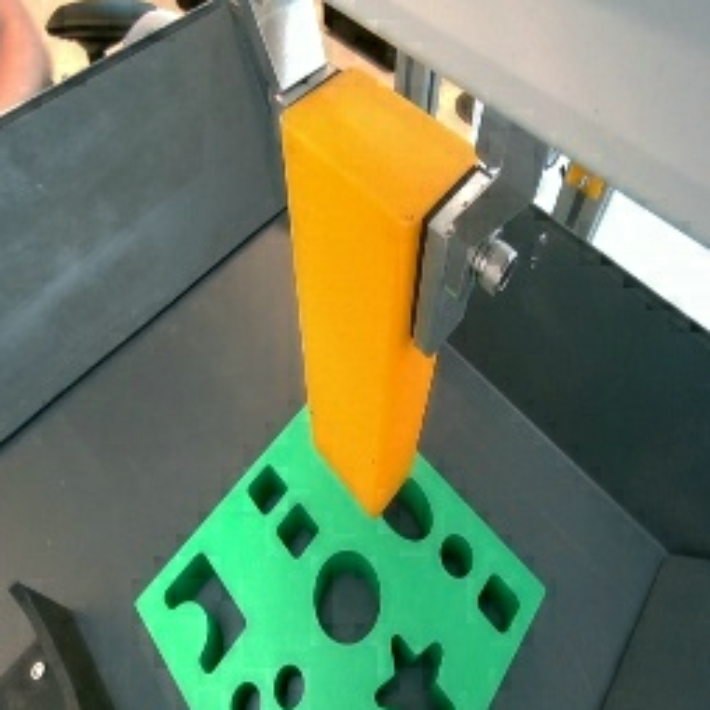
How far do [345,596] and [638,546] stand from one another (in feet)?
0.894

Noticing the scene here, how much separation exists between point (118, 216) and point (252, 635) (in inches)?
15.11

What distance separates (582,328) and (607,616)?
0.617 feet

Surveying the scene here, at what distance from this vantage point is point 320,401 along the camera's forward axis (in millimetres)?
199

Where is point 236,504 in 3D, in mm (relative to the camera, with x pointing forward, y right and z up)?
(370, -101, -96)

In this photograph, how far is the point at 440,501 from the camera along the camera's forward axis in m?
0.371

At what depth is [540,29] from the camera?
2.59 inches

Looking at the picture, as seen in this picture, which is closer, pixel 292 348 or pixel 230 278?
pixel 292 348

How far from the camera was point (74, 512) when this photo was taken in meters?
0.415

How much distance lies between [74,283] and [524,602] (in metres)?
0.507

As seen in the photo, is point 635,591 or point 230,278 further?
point 230,278

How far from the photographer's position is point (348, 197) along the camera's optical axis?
0.115 meters

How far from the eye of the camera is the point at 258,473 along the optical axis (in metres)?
0.382

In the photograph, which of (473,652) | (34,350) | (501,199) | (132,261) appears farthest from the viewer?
(132,261)

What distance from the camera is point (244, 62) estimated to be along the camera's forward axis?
566 mm

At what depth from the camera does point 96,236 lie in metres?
0.486

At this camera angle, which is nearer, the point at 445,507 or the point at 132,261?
the point at 445,507

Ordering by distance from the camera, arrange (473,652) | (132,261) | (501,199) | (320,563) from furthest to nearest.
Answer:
(132,261), (320,563), (473,652), (501,199)

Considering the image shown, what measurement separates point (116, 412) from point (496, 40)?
49.0 centimetres

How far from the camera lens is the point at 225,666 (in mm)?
316

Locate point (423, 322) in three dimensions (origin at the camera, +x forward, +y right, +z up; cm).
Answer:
(12.5, 2.0, 0.7)

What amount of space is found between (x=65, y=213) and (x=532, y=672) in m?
0.572

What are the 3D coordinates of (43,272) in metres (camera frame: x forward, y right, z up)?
(0.461, -0.337, 0.067)
